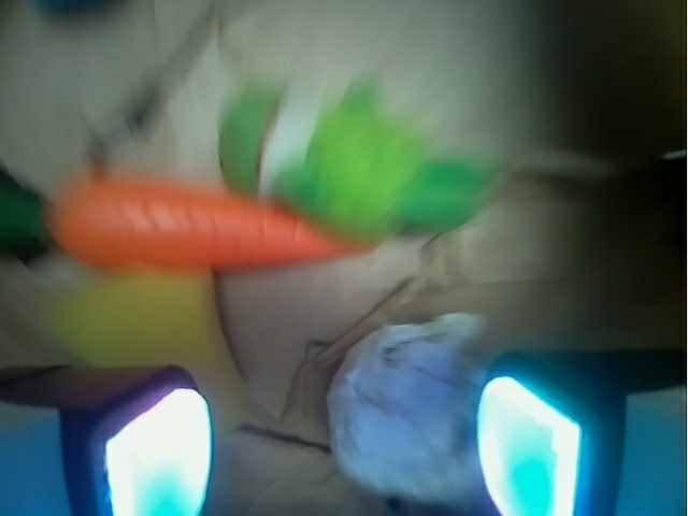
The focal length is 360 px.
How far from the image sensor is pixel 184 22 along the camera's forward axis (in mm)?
119

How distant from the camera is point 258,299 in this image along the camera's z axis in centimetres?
13.4

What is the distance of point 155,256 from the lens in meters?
0.110

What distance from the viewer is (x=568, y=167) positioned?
0.128 metres

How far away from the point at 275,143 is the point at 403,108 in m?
0.057

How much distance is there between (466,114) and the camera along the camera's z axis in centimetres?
12.7

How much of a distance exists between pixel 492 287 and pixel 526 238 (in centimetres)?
2.3

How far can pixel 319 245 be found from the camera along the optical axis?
11.8cm

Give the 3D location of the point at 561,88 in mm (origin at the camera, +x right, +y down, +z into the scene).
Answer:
(85, -64, 121)

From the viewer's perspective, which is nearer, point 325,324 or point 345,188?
point 345,188

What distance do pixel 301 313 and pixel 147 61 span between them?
0.106 metres

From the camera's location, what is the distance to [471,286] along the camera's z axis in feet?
0.439

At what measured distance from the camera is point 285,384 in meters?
0.136

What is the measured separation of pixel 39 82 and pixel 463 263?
0.170 metres

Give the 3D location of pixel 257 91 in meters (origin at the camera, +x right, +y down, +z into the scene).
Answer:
(-0.024, -0.060, 0.123)

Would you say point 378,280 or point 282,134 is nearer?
point 282,134

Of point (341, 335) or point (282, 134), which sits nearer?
point (282, 134)

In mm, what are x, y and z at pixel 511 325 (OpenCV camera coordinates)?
(68, 23, 128)

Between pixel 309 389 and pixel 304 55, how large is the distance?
0.123m

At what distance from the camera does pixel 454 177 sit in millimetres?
106

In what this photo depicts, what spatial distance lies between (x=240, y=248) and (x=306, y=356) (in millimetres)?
50
